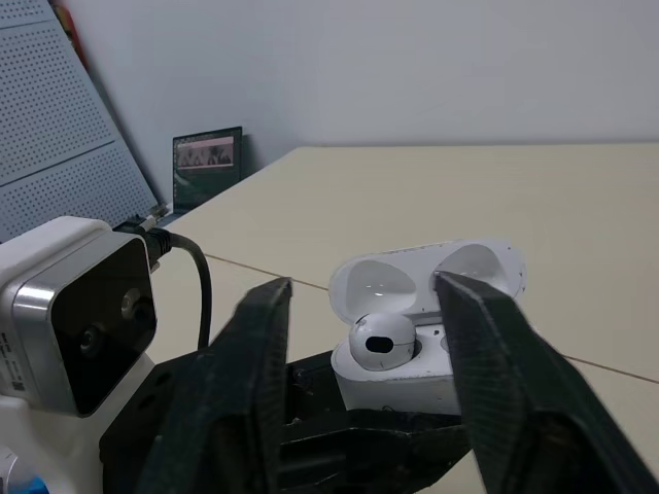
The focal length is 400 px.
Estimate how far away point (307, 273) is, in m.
0.45
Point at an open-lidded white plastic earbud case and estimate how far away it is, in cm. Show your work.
Pixel: (385, 282)
Endpoints: (426, 245), (431, 411)
Size in the image = √((431 − 426)² + (411 − 245)²) = 166 px
Real size ≈ 4.2 cm
Distance = focal length × real size / size in the image = 400 × 4.2 / 166 = 10.1 cm
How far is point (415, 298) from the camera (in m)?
0.11
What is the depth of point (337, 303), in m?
0.11
